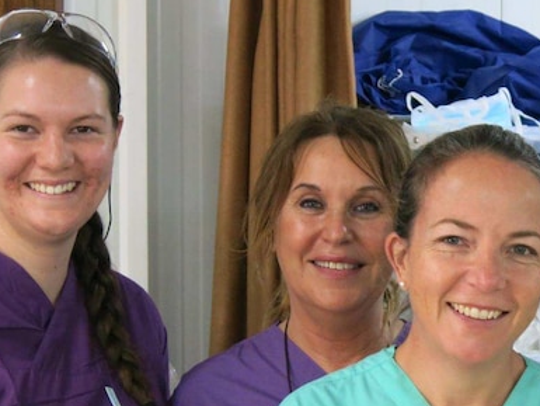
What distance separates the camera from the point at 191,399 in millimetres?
1596

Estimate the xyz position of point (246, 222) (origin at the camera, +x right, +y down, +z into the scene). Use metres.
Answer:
(-0.05, 0.04, 2.38)

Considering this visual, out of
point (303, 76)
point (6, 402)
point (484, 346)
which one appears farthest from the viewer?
point (303, 76)

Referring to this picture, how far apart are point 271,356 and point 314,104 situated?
0.86 metres

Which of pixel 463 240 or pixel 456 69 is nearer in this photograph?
pixel 463 240

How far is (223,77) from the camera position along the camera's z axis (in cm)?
269

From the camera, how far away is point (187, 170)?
8.90 feet

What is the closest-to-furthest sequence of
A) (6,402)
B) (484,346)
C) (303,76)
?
(484,346) < (6,402) < (303,76)

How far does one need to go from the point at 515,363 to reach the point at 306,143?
0.52m

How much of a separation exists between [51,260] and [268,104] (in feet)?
3.24

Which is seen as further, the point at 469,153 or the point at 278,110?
the point at 278,110

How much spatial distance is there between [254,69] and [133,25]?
297mm

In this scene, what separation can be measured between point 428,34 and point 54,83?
157 cm

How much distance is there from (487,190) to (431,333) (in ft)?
0.59

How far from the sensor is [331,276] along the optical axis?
5.04ft

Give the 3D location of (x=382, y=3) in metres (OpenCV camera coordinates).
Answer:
(0.32, -0.58, 2.94)

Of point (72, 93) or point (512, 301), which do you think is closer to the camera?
point (512, 301)

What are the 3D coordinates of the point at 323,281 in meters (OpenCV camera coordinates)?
(0.08, 0.12, 1.53)

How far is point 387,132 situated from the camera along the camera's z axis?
1587 millimetres

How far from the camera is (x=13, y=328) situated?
144cm

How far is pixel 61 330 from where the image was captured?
1486 millimetres

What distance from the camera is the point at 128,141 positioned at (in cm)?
245

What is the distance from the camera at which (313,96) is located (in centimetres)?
232
